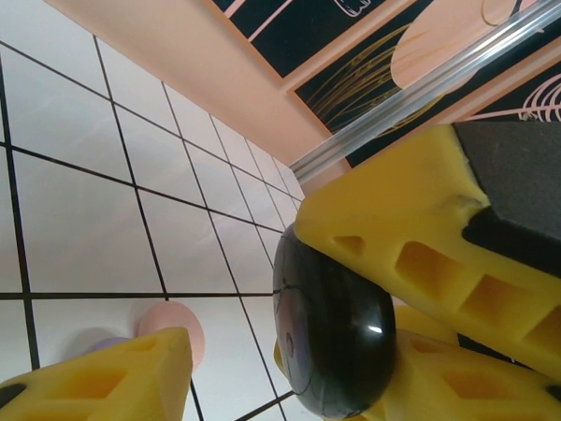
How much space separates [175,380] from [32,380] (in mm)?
29

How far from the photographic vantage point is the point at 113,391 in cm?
6.4

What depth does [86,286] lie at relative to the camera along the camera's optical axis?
0.22 meters

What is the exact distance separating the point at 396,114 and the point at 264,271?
536 mm

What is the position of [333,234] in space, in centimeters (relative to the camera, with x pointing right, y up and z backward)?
(1.1, -0.5, -7.6)

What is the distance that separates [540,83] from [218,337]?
0.76 metres

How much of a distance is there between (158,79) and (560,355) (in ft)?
1.63

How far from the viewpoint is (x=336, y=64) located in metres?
0.64

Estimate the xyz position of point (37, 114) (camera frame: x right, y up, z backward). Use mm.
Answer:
(-174, 69, -262)

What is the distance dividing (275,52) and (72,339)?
19.22 inches

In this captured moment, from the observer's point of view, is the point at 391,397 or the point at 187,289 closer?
the point at 391,397

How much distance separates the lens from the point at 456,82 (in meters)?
0.77

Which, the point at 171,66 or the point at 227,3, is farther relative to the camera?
the point at 171,66

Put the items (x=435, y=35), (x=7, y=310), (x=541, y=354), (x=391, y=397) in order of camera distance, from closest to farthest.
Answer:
(x=541, y=354)
(x=391, y=397)
(x=7, y=310)
(x=435, y=35)

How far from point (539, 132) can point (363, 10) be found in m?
0.56

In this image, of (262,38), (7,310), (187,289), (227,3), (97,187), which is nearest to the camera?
(7,310)

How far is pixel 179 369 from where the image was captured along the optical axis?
9.0 cm

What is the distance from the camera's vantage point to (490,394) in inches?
2.68

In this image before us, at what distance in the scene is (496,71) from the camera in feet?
2.43

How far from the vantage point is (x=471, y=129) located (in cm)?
7.9

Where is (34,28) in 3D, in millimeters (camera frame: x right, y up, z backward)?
(-210, 155, -311)

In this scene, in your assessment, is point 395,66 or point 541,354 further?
point 395,66

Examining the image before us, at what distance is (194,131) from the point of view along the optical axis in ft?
1.58
